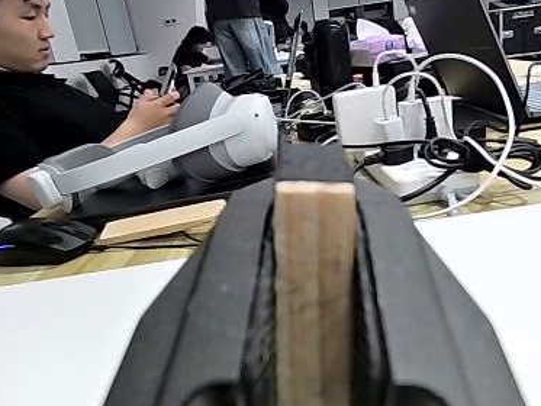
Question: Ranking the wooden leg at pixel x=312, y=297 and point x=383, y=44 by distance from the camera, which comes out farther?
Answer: The farther one is point x=383, y=44.

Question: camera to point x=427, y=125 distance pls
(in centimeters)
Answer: 47.1 centimeters from the camera.

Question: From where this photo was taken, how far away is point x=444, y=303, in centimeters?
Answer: The depth is 5.9 centimeters.

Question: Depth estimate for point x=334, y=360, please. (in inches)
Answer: Approximately 3.0 inches.

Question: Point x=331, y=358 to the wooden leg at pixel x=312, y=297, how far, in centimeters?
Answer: Somewhere around 1.2 centimeters.

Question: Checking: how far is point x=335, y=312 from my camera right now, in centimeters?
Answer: I'd estimate 7.4 centimeters.

